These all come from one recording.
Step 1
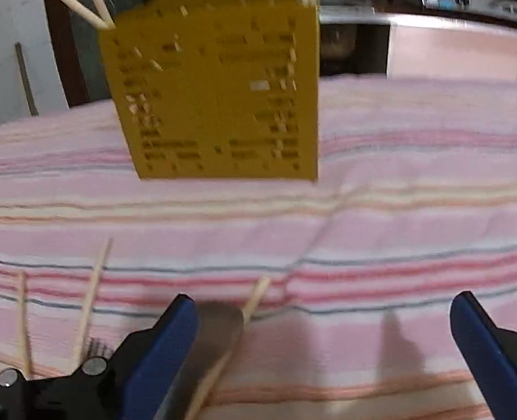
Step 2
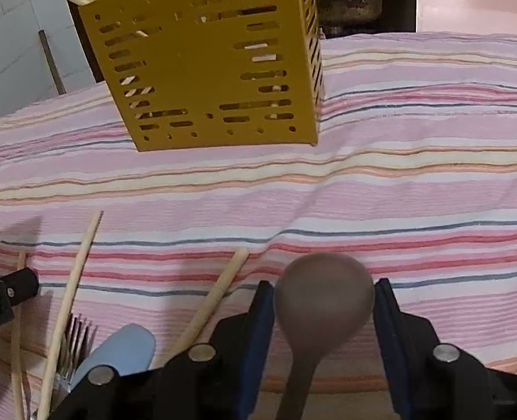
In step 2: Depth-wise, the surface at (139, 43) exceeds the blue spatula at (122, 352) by 5.7cm.
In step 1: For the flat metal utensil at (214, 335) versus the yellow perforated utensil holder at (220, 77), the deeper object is the yellow perforated utensil holder.
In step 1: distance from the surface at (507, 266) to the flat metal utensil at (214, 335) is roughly 16.9cm
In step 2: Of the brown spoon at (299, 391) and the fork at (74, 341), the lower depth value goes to the brown spoon.
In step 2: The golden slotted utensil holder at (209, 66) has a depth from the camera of 20.4cm.
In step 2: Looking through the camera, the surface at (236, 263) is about 16.6cm away.
